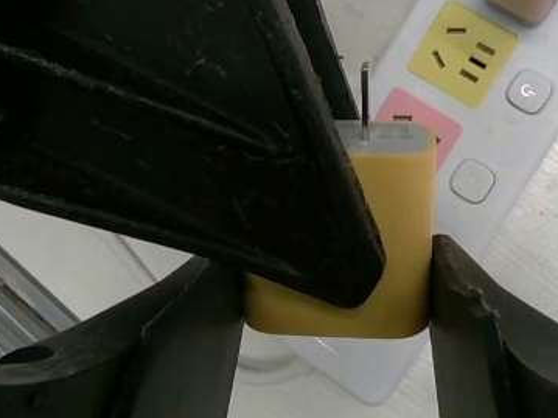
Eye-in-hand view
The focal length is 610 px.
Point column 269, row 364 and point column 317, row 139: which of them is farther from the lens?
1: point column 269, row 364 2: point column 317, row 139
1: point column 269, row 364
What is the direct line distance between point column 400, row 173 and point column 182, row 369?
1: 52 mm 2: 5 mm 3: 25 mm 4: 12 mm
1: 52 mm
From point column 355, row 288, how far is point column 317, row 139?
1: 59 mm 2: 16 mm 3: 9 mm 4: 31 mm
4: 31 mm
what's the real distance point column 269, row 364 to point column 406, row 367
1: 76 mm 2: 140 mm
1: 76 mm
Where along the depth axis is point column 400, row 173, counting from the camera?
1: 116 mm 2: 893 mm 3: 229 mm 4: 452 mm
1: 116 mm
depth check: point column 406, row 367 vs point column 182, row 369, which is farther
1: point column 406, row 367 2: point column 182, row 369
1: point column 406, row 367
